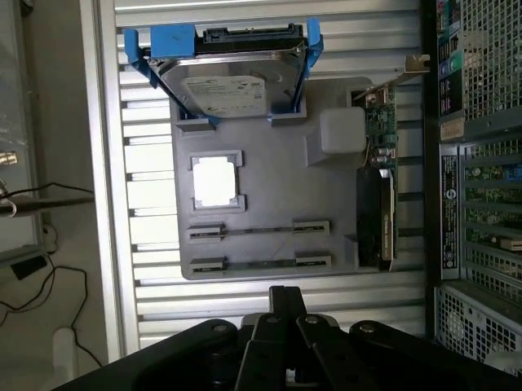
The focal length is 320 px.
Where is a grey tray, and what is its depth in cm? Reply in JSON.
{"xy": [269, 187], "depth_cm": 34.4}
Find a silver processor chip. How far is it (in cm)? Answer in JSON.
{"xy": [216, 182], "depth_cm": 33.2}
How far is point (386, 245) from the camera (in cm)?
27.4
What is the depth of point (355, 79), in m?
0.343
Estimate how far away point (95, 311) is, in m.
1.261
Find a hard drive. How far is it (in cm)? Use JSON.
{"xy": [229, 85], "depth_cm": 23.9}
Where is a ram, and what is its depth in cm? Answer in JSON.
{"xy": [259, 262], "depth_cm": 34.8}
